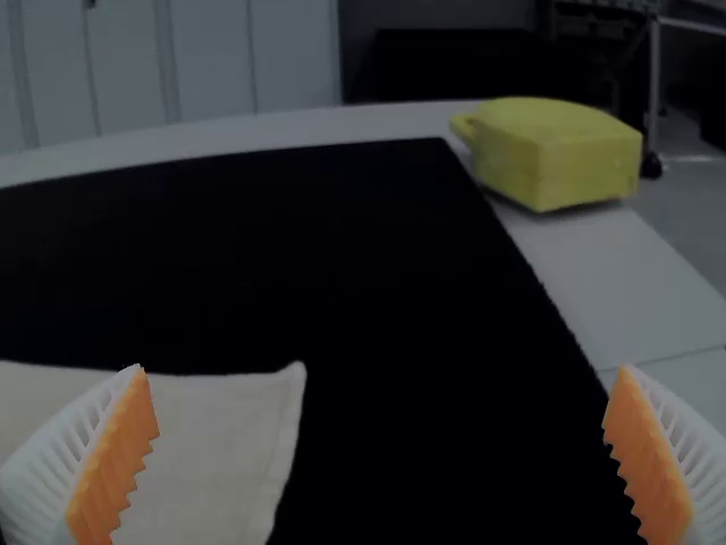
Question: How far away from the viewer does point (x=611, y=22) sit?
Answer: The camera is 11.3 ft from point (x=611, y=22).

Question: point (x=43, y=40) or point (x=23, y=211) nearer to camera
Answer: It looks like point (x=23, y=211) is nearer.

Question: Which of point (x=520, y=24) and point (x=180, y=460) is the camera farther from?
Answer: Looks like point (x=520, y=24).

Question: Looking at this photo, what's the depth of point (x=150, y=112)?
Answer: Around 11.0 ft.

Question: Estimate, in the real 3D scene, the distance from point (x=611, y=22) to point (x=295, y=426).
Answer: Looks like 12.8 ft.

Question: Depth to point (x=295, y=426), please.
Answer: About 1.2 ft.

